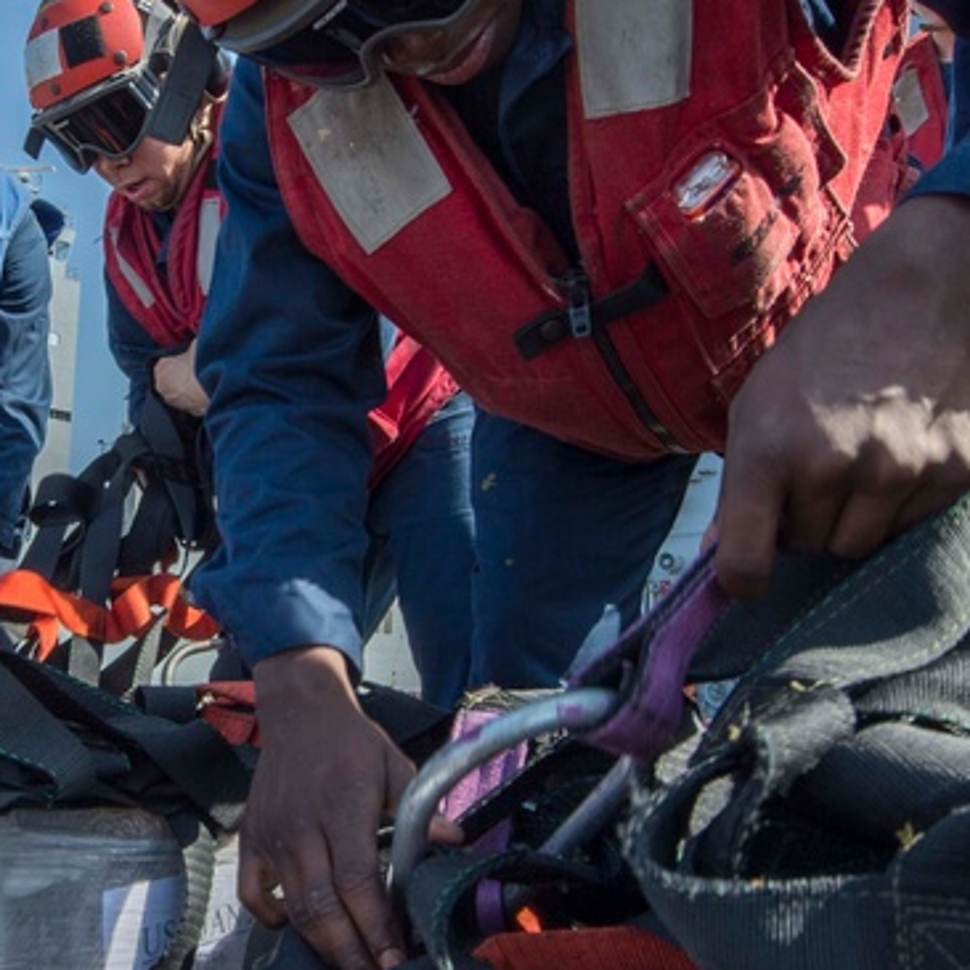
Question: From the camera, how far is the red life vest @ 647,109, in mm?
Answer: 821 mm.

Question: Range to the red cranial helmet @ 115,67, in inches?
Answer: 71.8 in.

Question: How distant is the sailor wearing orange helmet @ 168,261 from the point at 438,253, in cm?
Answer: 99.7 cm.

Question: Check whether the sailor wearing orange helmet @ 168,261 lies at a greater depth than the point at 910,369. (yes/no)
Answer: Yes.

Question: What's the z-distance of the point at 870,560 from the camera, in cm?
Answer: 51.7 cm.

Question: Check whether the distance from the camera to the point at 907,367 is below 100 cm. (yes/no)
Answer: Yes.

